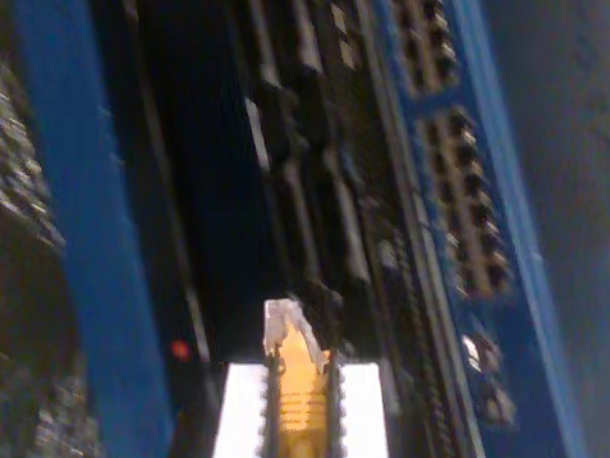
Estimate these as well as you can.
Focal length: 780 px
Input: If you measured straight from pixel (x=73, y=257) to pixel (x=372, y=202) with a ruler, what would you get, in centimetres? Tell me briefly.
Output: Around 21.6 centimetres.
Input: Which one is more distant from the lens: pixel (x=604, y=360) or pixel (x=73, y=257)? Answer in a sentence.
Output: Pixel (x=73, y=257) sits farther back.
Input: What's the range from the camera to pixel (x=481, y=403), in centimetres? Tell me briefly.
Output: Roughly 35.7 centimetres.
Input: Between pixel (x=481, y=403) and pixel (x=540, y=402), what's the distance, in centimetres? Answer in a sentence.
Output: It comes to 2.8 centimetres.
Input: Estimate how far from the lens pixel (x=540, y=402) is. Use centimetres. Tell me briefly.
Output: Estimated at 33.9 centimetres.
Input: depth from camera for pixel (x=490, y=402)
Use centimetres. Tell me briefly.
Output: Approximately 35.4 centimetres.
Input: What's the depth of pixel (x=498, y=253) in this frame, in centimetres? Tell me briefly.
Output: 34.5 centimetres or so.
